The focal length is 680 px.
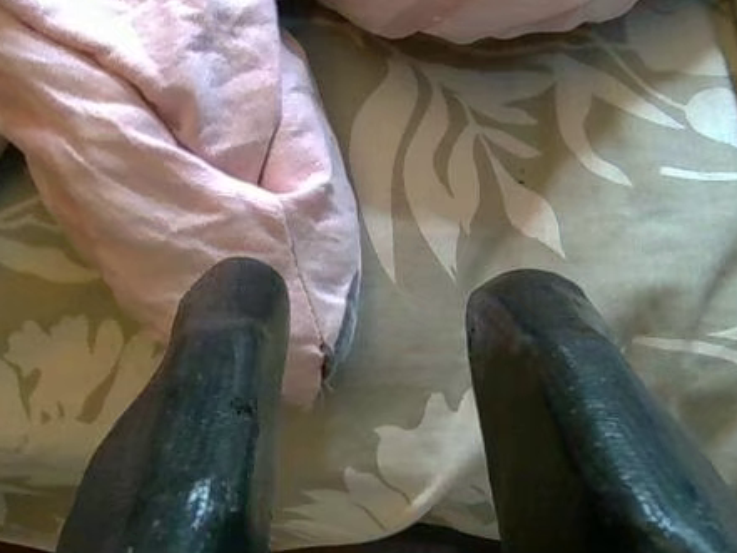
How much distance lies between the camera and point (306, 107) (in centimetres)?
19.7

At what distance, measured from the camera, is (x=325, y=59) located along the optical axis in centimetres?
24.9

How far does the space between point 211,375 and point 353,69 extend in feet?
0.663

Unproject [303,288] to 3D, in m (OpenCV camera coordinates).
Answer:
(-0.018, 0.003, 0.186)

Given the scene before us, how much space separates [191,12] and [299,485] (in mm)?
163

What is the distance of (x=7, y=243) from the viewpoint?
21.5cm

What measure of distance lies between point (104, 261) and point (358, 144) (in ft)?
0.344

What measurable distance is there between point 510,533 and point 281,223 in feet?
0.371

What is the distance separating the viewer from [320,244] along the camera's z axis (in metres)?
0.191

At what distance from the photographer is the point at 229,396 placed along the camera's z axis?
0.065 meters

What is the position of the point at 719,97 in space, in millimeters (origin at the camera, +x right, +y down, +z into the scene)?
(133, -68, 260)

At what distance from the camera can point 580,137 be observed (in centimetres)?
25.4

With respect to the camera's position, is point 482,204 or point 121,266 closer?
point 121,266

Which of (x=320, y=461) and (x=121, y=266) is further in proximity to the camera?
(x=320, y=461)

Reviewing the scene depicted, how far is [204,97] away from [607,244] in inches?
5.76

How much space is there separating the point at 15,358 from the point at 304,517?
12.1cm

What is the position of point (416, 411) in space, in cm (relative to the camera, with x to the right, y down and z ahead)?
(1.6, 4.7, 23.3)

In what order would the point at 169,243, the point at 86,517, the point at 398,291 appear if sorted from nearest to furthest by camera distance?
the point at 86,517 → the point at 169,243 → the point at 398,291

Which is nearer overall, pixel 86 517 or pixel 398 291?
pixel 86 517

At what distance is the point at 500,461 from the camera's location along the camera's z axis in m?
0.089

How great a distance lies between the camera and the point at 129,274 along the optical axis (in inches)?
6.64

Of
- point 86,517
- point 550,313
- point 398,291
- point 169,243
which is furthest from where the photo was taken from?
point 398,291

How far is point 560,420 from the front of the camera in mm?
66
